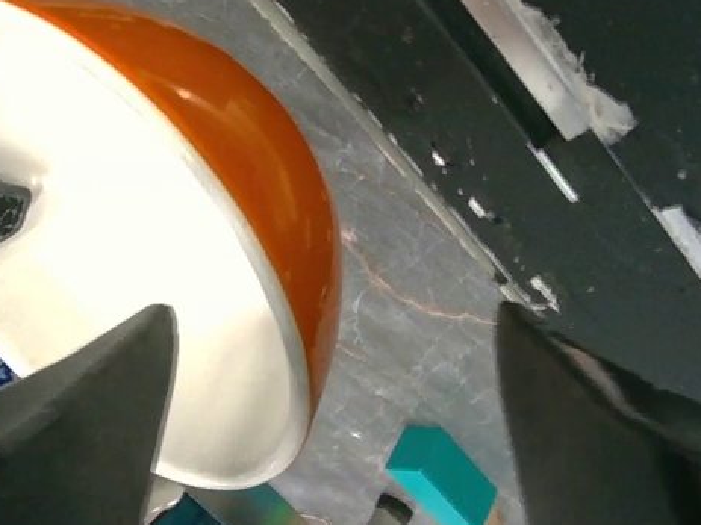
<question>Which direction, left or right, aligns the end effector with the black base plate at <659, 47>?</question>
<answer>right</answer>
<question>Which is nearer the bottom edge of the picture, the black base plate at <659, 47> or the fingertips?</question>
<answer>the fingertips</answer>
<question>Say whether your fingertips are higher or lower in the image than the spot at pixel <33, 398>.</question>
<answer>higher</answer>
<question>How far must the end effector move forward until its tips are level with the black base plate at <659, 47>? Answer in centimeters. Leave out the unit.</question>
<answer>3.8</answer>
